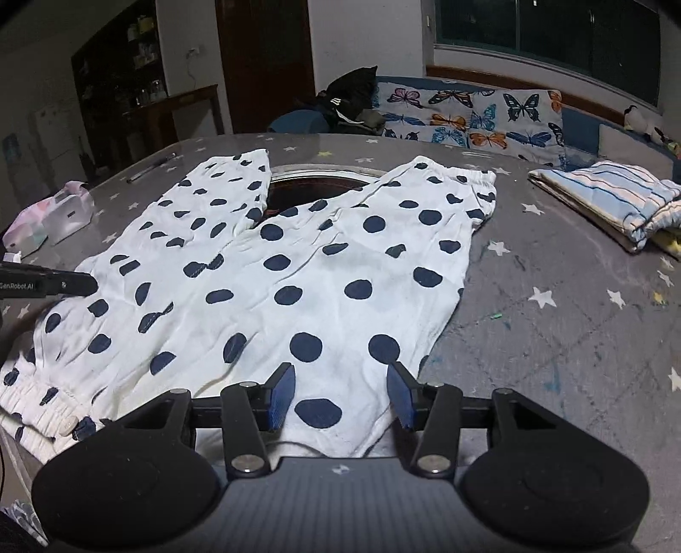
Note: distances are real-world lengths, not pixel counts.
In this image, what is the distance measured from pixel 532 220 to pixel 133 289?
40.1 cm

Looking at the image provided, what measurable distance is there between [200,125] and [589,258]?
3172 mm

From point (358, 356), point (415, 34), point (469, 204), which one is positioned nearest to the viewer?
point (358, 356)

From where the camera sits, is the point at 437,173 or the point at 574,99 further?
the point at 574,99

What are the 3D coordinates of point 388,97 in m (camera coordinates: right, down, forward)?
(0.296, -1.174, 1.618)

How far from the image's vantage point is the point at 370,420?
14.5cm

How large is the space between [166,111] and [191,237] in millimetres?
2377

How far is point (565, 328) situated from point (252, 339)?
21.5 centimetres

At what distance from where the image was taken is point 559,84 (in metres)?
1.548

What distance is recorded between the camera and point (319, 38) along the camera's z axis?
65.97 inches

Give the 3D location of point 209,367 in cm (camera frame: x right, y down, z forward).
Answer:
(-7.5, 4.3, 17.2)

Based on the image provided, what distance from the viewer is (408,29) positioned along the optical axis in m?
1.449

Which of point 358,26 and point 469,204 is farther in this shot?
point 358,26

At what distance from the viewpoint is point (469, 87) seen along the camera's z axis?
4.704 feet

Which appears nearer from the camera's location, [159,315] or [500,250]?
[159,315]

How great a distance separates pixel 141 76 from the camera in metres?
2.348

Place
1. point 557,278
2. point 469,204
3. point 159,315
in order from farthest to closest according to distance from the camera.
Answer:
point 469,204 → point 557,278 → point 159,315

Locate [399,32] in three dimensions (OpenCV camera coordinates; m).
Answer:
(0.389, -1.672, 1.480)

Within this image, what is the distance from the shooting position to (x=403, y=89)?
1568 mm

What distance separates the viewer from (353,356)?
175 millimetres

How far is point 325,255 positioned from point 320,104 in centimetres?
158.0

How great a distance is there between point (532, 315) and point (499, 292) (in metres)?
0.032

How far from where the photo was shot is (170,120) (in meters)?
2.529
